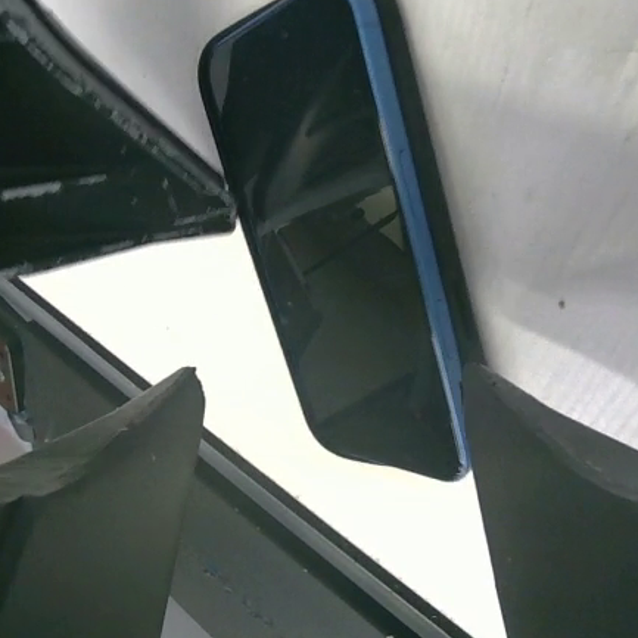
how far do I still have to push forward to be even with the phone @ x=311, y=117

6.5 cm

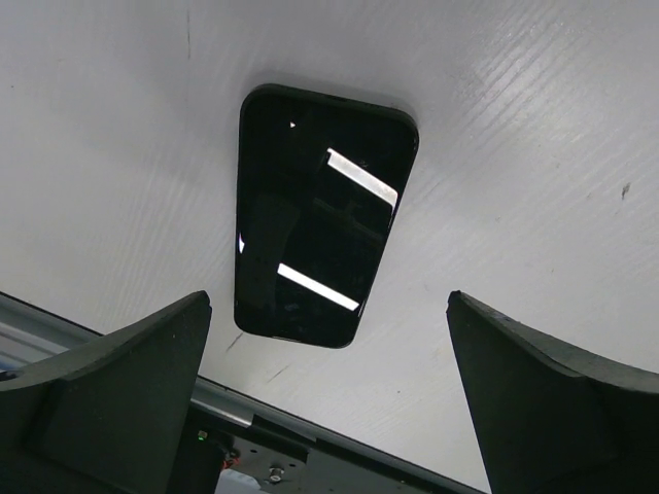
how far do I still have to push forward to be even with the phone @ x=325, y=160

5.2 cm

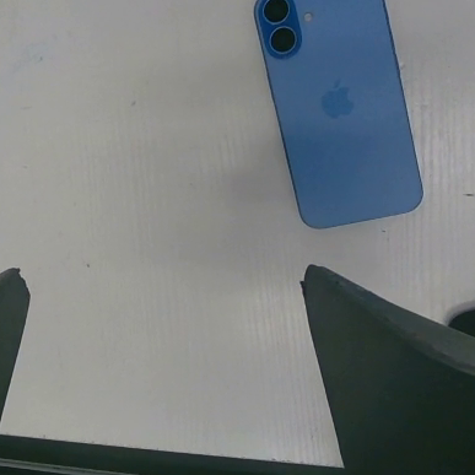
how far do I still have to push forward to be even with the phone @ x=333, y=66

16.4 cm

